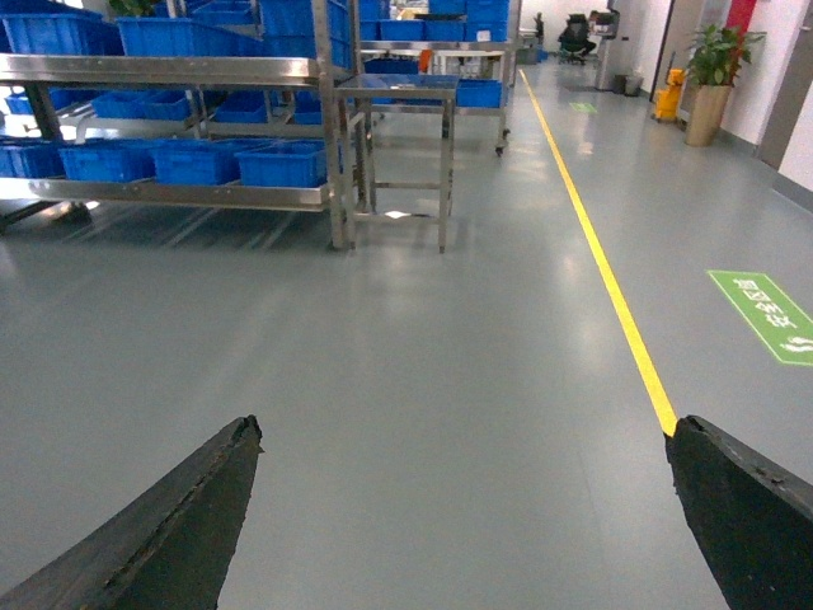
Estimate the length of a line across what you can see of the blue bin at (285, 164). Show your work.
True span ≈ 39.6 cm
Edge pixels: (239, 164), (325, 164)
Span in pixels = 325 − 239 = 86 px
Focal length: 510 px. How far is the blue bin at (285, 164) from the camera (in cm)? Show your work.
Distance = focal length × true span ÷ span in pixels = 510 × 39.6 ÷ 86 = 234.8 cm
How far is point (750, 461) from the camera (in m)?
0.08
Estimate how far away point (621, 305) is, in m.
2.14
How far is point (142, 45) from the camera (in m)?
2.13
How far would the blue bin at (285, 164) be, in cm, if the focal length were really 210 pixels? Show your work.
Distance = focal length × true span ÷ span in pixels = 210 × 39.6 ÷ 86 = 96.7 cm
